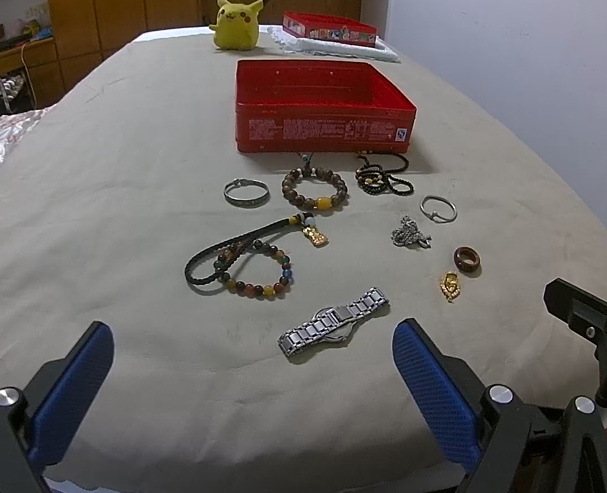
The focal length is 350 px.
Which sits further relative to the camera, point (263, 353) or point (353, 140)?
point (353, 140)

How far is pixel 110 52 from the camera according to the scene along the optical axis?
1.836 meters

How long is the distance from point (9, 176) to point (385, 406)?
549 mm

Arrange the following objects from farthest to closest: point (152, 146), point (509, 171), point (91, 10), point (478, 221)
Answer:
1. point (91, 10)
2. point (509, 171)
3. point (152, 146)
4. point (478, 221)

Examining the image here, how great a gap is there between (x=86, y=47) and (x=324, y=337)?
2.567 m

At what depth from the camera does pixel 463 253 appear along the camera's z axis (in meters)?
0.326

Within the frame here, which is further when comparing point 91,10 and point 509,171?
point 91,10

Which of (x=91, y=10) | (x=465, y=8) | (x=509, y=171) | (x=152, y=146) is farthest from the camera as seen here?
(x=91, y=10)

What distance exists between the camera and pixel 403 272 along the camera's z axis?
0.307 meters

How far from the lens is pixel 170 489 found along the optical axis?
180 millimetres

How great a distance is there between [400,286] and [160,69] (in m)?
0.735

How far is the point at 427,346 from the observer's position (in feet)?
0.316

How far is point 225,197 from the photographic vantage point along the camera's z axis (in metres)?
0.358

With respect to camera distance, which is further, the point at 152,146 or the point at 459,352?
the point at 152,146

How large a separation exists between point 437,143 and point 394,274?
30.4cm

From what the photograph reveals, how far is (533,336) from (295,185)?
0.984ft

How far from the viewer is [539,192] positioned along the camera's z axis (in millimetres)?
441

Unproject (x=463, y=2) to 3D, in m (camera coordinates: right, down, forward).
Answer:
(0.829, -1.136, 1.234)

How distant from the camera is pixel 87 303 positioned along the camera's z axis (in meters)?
0.246

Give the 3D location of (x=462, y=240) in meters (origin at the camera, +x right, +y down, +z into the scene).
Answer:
(0.172, -0.004, 0.346)

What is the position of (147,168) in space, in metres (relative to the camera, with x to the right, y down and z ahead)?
(-0.193, -0.097, 0.391)

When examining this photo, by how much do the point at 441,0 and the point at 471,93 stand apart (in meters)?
0.570

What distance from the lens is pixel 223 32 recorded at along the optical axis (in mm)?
790
